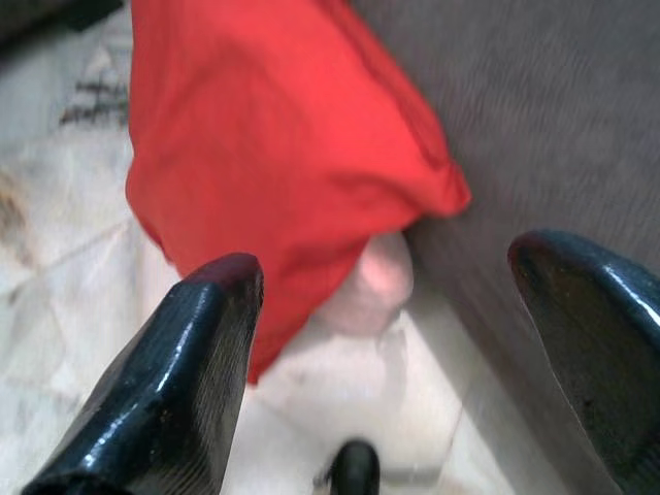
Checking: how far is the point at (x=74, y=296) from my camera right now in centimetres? about 76.0 cm
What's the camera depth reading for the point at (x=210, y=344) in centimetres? about 6.4 cm
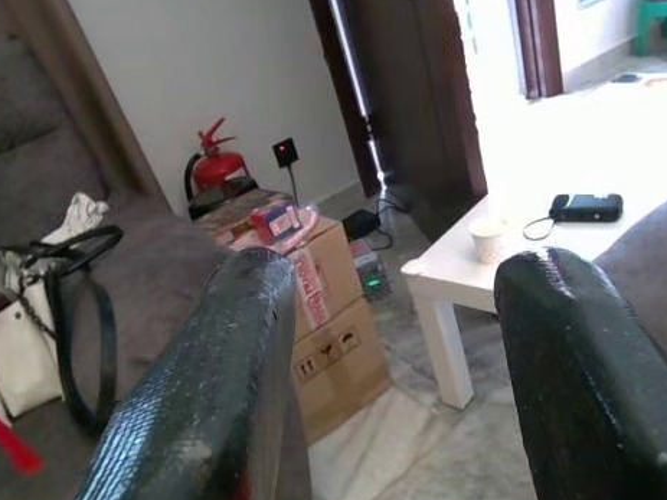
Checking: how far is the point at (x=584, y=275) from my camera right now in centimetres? about 8.3 cm
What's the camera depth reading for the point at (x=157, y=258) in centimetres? about 84.7 cm
